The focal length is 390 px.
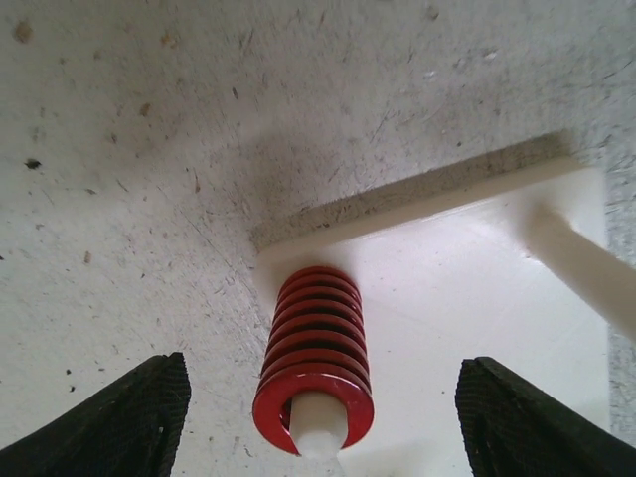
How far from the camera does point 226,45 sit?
119mm

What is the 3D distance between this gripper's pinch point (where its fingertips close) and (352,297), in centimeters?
3.9

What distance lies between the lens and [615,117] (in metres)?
0.13

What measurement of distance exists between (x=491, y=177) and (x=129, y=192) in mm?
128

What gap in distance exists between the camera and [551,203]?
128 mm

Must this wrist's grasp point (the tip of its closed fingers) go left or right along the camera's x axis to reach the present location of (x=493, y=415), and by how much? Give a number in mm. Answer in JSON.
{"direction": "right", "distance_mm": 33}

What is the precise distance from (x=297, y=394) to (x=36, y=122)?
12.5 cm

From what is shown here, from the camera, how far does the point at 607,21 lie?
0.12 metres

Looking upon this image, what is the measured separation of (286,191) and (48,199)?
87 millimetres

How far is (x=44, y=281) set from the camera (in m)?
0.15

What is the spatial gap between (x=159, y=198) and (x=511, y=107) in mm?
125

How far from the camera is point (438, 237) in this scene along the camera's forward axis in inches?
5.25

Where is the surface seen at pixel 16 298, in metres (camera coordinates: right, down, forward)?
(-0.127, 0.023, 0.158)

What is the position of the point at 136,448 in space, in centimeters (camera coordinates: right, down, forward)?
(-3.6, 4.0, 7.4)

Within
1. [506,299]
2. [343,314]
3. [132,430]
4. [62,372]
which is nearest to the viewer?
[132,430]

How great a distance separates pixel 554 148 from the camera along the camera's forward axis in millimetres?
132

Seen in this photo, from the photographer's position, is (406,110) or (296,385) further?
(406,110)

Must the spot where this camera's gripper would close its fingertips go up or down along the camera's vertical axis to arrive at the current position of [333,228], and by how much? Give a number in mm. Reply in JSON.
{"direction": "up", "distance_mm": 39}

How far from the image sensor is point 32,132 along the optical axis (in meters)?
0.13

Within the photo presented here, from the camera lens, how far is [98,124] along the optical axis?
0.423 feet

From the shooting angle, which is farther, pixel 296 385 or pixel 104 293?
pixel 104 293

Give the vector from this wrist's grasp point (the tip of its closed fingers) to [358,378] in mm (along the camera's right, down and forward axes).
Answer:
(7, -2, -3)

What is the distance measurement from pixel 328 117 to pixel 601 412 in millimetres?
171

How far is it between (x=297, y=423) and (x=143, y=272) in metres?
0.10

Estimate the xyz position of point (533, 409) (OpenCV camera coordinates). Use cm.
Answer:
(3.5, 2.8, 6.4)

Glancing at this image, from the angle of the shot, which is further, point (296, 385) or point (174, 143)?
point (174, 143)

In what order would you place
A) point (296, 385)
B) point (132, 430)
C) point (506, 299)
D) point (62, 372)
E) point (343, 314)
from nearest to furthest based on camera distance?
point (132, 430) → point (296, 385) → point (343, 314) → point (506, 299) → point (62, 372)
